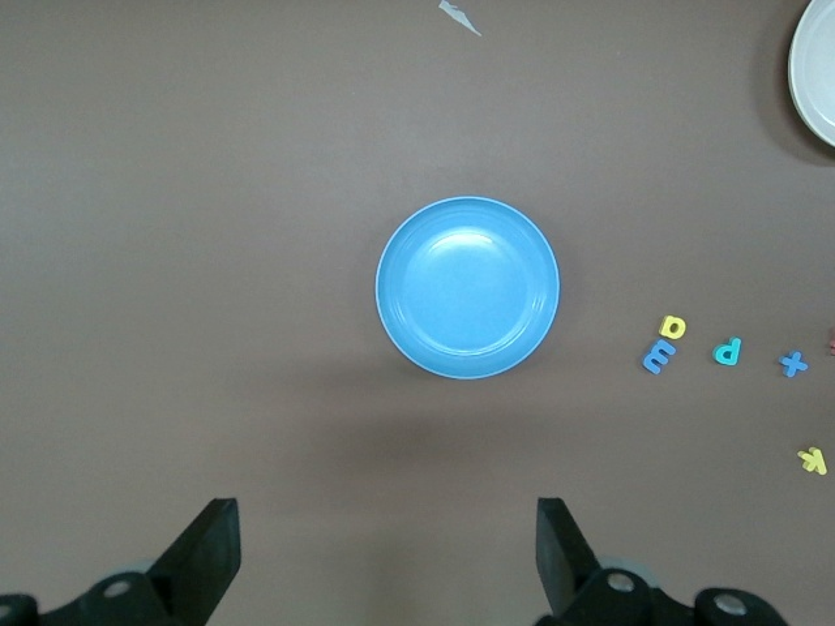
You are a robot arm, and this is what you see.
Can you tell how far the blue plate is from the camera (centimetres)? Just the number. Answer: 56.0
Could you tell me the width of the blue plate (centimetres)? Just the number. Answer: 19.7
